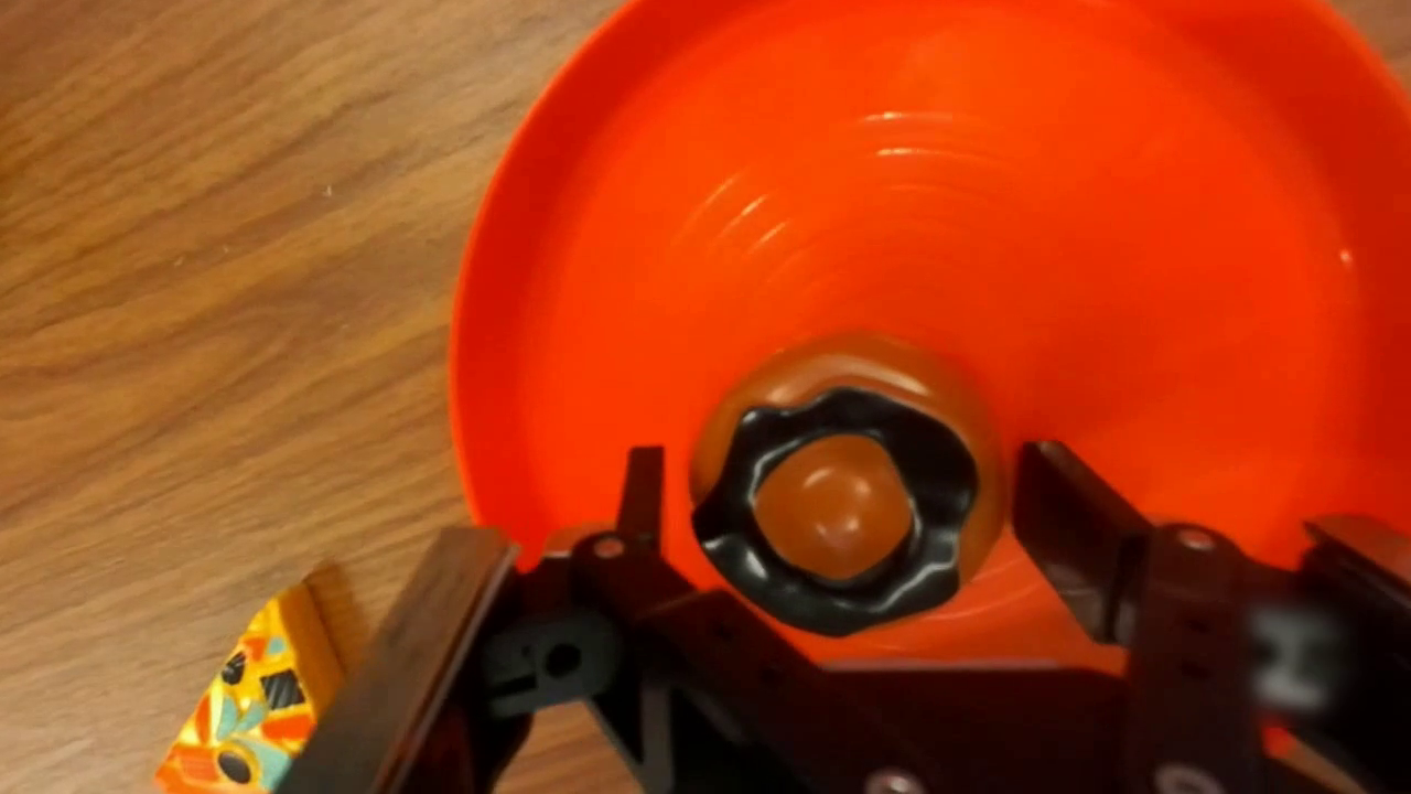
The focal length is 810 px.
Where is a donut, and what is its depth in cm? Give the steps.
Pixel: (843, 507)
Edges: (696, 527), (997, 438)
Span in the image = √((997 - 696)² + (527 - 438)²) = 314 px
Real span ≈ 6.0 cm
Depth = focal length × real span / span in the image = 810 × 6.0 / 314 = 15.5 cm
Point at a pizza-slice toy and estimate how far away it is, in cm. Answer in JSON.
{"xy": [255, 701], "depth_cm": 21.0}
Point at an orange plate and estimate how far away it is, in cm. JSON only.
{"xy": [594, 331], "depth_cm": 18.6}
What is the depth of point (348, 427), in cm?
20.8
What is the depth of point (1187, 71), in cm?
14.9
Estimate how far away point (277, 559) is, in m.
0.221
